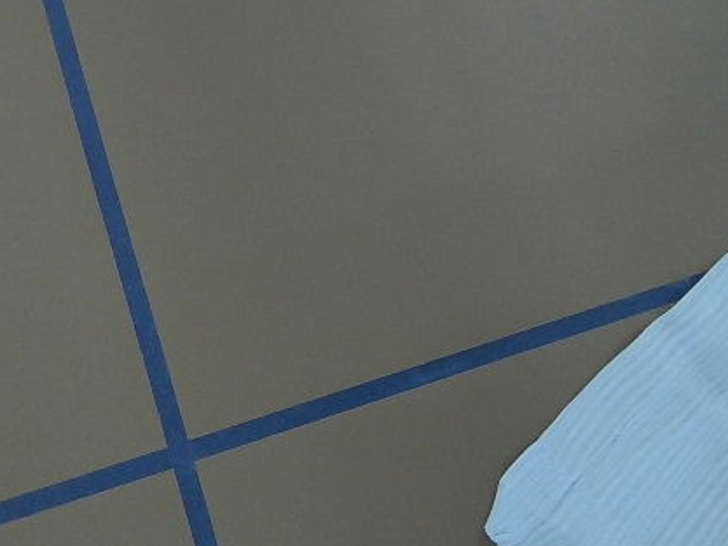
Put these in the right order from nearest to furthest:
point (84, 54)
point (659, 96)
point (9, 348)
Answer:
point (9, 348) < point (84, 54) < point (659, 96)

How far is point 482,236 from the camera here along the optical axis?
0.414m

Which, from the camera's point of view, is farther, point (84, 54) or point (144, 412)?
point (84, 54)

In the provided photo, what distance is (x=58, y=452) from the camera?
14.68 inches

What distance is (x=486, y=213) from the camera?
0.416 meters

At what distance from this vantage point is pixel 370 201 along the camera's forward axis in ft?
1.346

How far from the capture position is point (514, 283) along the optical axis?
1.351 feet

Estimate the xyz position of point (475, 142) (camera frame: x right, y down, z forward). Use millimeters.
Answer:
(58, -68, 422)

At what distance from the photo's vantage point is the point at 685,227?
1.401 ft

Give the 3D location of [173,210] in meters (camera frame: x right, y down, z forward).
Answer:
(-0.094, -0.031, 0.398)

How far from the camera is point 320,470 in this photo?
0.386 meters

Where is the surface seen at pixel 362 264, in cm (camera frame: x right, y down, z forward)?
(-0.1, -0.4, 40.4)

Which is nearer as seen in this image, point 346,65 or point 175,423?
point 175,423

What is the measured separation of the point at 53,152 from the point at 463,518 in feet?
0.877

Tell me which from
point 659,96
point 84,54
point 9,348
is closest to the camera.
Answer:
point 9,348

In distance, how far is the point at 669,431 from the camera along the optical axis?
0.406m

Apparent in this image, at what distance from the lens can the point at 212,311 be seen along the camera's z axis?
39.2 centimetres

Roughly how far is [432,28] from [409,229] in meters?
0.110

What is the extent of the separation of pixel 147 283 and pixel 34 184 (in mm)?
75

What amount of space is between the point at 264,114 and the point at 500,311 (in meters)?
0.155

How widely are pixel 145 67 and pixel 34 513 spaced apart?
22.3 centimetres

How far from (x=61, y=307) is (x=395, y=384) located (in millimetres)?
164

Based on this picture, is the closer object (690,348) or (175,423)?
(175,423)
